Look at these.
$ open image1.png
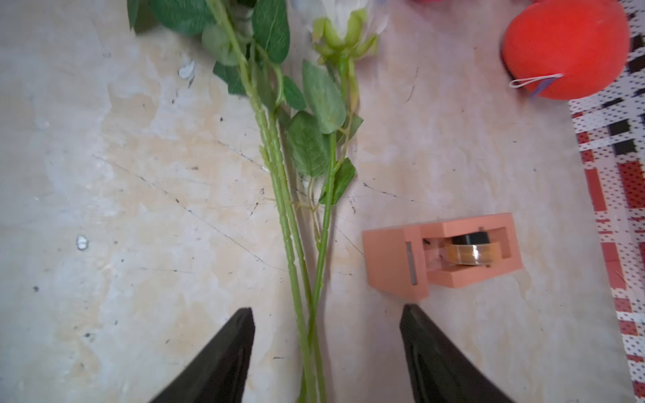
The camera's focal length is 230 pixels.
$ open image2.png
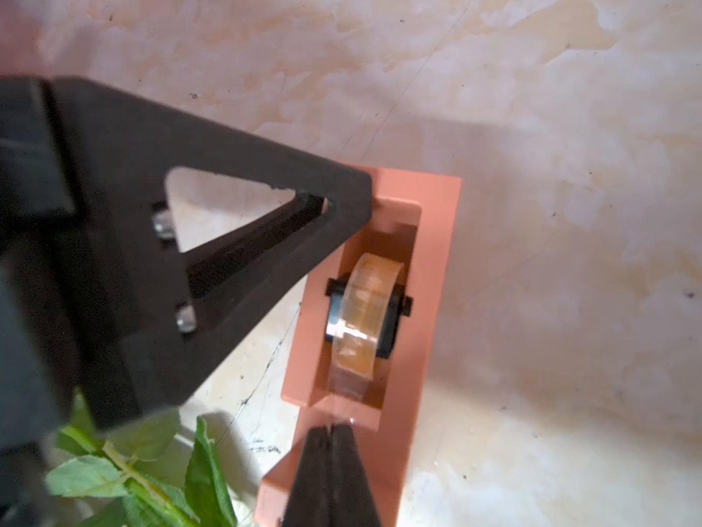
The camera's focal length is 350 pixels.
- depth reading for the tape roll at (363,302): 113 millimetres
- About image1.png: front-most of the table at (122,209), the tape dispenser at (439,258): the table
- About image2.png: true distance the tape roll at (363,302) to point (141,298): 66 millimetres
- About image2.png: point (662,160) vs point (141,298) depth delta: 93 millimetres
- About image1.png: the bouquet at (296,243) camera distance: 178 millimetres
